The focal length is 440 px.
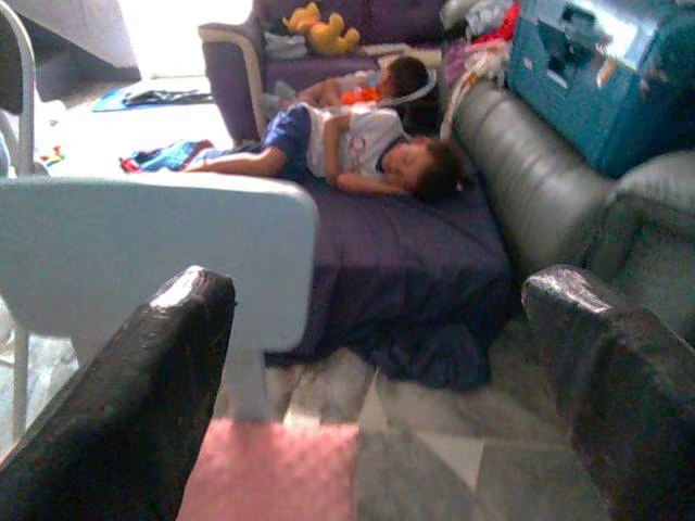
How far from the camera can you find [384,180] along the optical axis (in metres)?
1.10

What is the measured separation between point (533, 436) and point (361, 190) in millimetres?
655

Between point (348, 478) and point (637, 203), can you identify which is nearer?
point (348, 478)

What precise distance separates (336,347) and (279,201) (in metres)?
0.64

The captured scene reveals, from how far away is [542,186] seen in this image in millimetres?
816

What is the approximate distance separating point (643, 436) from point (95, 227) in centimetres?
45.3

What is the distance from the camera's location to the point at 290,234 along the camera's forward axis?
16.06 inches

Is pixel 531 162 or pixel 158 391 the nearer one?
pixel 158 391

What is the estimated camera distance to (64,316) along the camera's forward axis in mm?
469

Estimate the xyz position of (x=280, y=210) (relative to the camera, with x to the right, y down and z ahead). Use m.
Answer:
(-0.061, -0.041, 0.398)

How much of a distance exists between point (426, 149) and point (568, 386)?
1.01m

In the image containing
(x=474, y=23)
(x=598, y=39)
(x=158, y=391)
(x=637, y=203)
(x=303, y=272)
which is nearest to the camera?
(x=158, y=391)

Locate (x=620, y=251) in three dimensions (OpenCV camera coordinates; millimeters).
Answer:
(413, -6, 664)

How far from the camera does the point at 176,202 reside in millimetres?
399

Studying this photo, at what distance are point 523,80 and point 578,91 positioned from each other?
0.787ft

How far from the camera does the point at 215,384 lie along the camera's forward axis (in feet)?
0.30

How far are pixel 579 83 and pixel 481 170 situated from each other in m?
0.31

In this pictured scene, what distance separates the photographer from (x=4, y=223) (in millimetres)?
419

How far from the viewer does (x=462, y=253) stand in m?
0.91

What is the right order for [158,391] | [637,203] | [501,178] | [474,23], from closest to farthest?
[158,391] < [637,203] < [501,178] < [474,23]

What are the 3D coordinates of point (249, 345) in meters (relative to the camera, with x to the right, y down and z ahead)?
(-0.105, 0.096, 0.467)

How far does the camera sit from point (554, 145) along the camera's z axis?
85.1 cm

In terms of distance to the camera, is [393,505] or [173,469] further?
[393,505]
